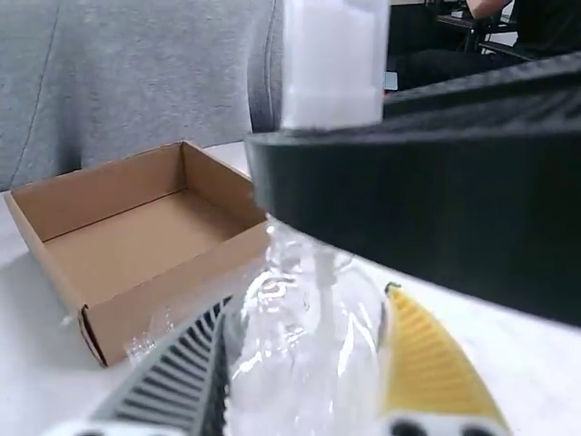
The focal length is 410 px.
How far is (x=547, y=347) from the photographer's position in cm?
26.3

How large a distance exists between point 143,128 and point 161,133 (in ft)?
0.061

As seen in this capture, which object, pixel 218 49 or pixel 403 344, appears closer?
pixel 403 344

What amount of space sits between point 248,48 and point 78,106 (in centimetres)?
18.8

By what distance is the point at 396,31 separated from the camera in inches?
70.37

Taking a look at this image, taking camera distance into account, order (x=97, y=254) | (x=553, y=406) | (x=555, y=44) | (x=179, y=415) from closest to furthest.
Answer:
1. (x=179, y=415)
2. (x=553, y=406)
3. (x=97, y=254)
4. (x=555, y=44)

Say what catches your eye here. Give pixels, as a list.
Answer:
- bottle [300,382]

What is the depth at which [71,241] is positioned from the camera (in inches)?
13.90

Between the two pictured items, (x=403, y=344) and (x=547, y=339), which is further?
(x=547, y=339)

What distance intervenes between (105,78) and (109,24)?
0.050 meters

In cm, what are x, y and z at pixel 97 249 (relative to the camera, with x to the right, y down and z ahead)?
(-16.1, 2.5, 34.3)

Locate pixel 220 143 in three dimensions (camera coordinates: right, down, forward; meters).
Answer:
(-0.086, -0.091, 0.494)

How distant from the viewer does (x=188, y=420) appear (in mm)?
73

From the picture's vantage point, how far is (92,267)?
12.75 inches

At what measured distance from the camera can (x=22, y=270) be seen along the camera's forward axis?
31.7 cm

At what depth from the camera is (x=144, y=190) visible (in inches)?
15.71

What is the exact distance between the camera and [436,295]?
0.300 meters

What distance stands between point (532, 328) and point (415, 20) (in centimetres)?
179.9
